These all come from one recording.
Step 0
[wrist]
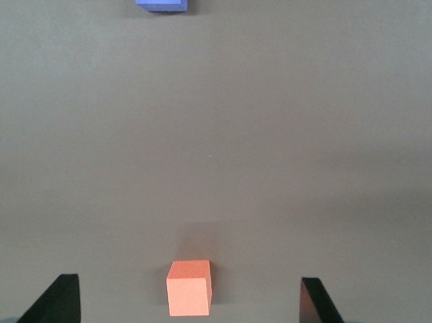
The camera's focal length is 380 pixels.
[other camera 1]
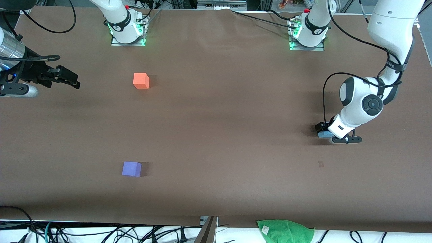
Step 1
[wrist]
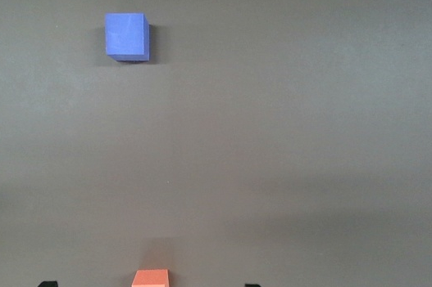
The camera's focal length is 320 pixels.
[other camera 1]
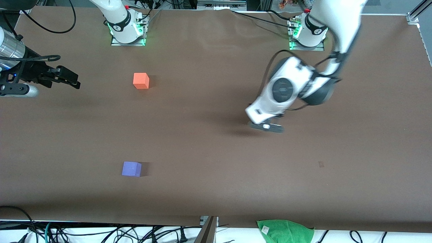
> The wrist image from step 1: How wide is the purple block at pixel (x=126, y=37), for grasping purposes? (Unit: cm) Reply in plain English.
My estimate is 7.0 cm.
